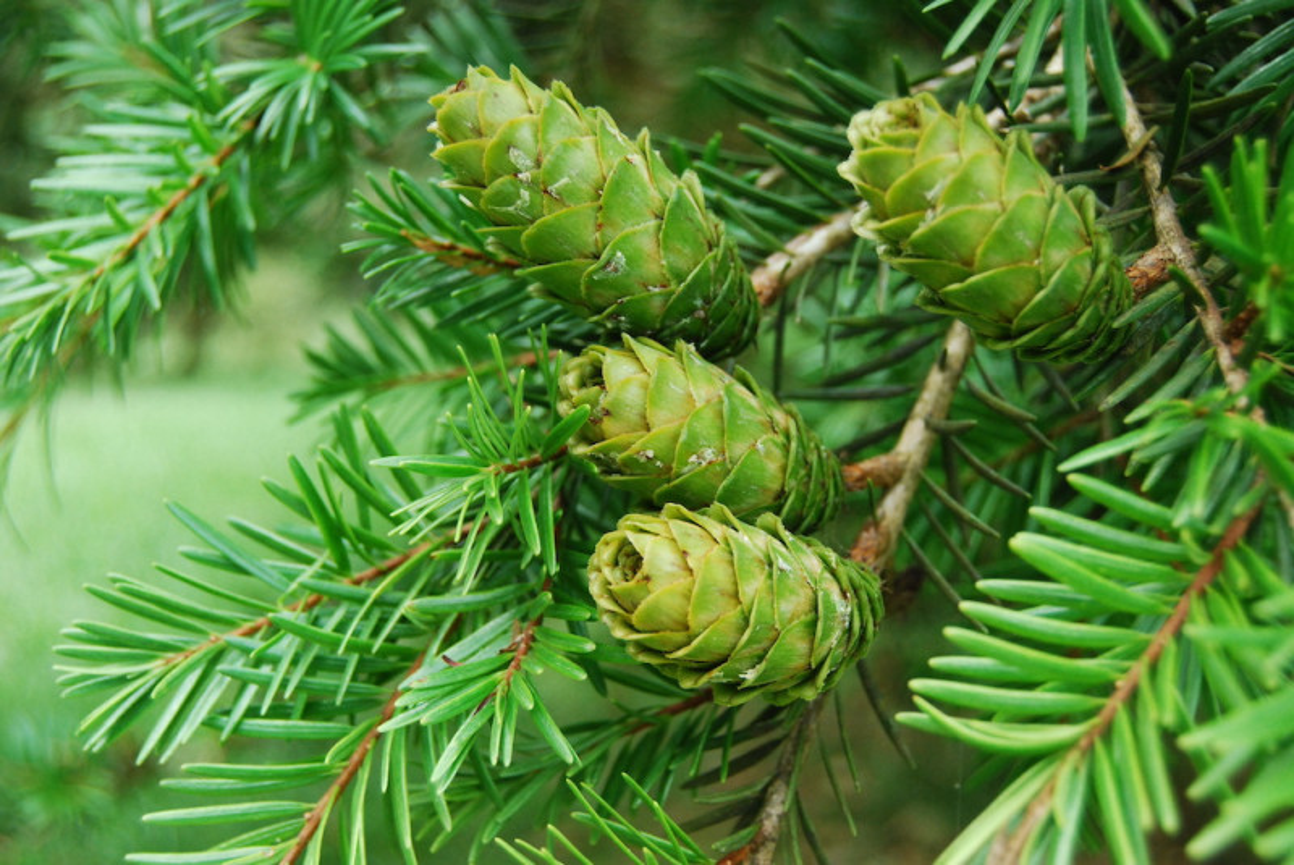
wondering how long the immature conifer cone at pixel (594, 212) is ~47 mm.
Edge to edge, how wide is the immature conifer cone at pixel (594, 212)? ~22 mm.
